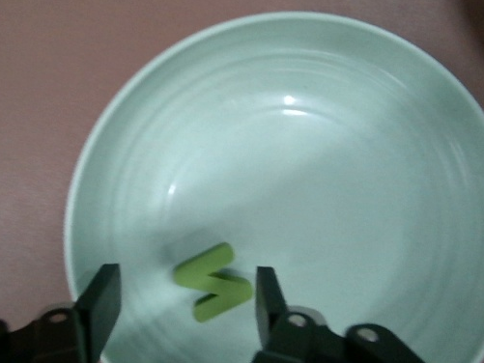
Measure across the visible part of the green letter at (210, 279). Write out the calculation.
Actual size ≈ 3.0 cm
Endpoints: (198, 254), (226, 310)
Size in the image = sqrt((226 - 198)^2 + (310 - 254)^2) = 63 px
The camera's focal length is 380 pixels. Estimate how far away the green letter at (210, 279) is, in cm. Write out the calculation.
Depth = focal length * actual size / size in the image = 380 * 3.0 / 63 = 18.1 cm
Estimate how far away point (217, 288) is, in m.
0.179
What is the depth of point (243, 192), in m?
0.184
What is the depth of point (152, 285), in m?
0.183
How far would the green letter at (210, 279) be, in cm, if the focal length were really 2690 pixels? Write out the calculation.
Depth = focal length * actual size / size in the image = 2690 * 3.0 / 63 = 128.1 cm
